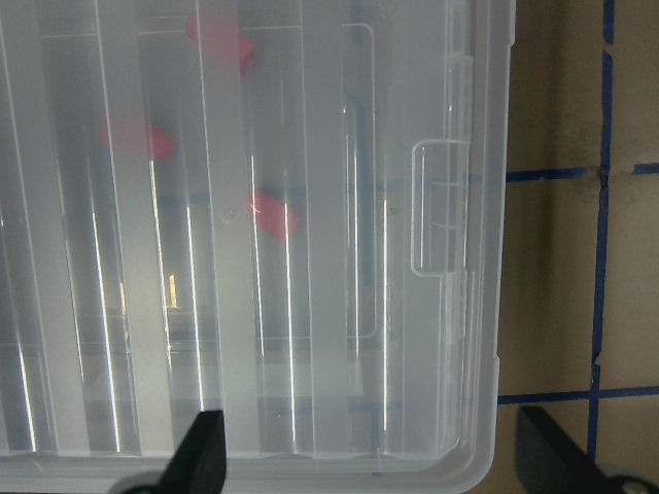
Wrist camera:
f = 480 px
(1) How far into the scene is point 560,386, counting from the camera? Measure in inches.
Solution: Approximately 20.2 inches.
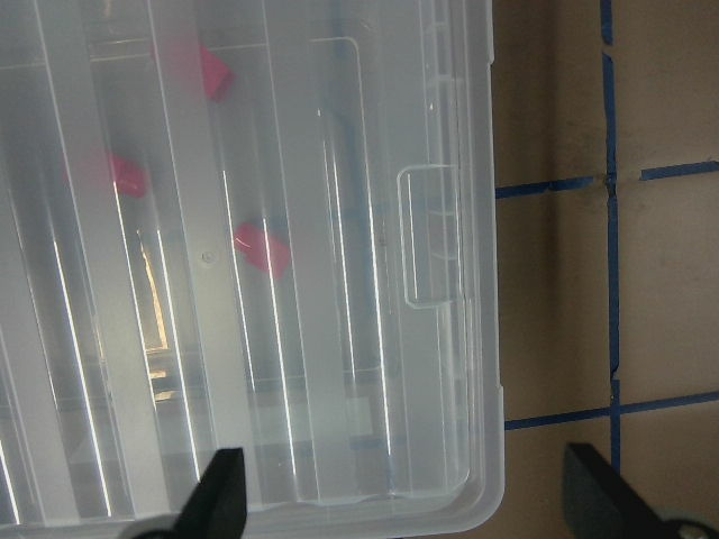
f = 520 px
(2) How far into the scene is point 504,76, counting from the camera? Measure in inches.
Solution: Approximately 18.3 inches.
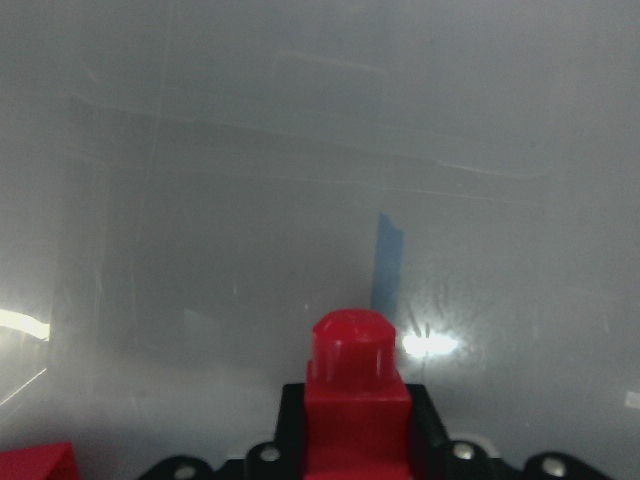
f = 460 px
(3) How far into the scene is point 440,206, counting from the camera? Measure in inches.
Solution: Approximately 6.7 inches.
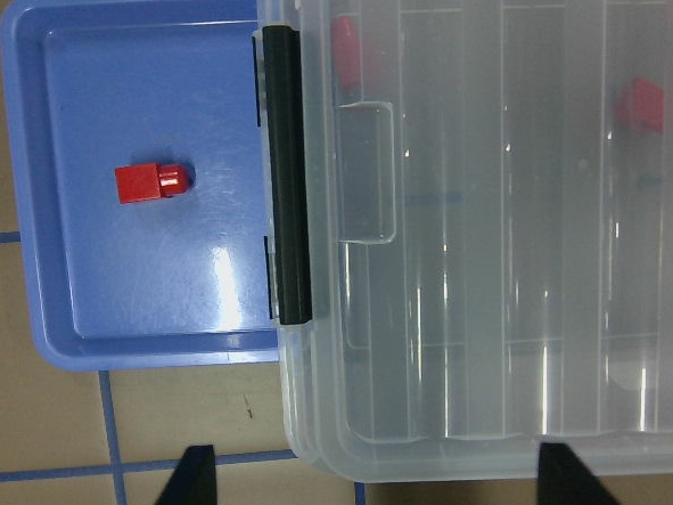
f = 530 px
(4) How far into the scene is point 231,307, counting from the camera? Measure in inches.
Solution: Approximately 19.7 inches.
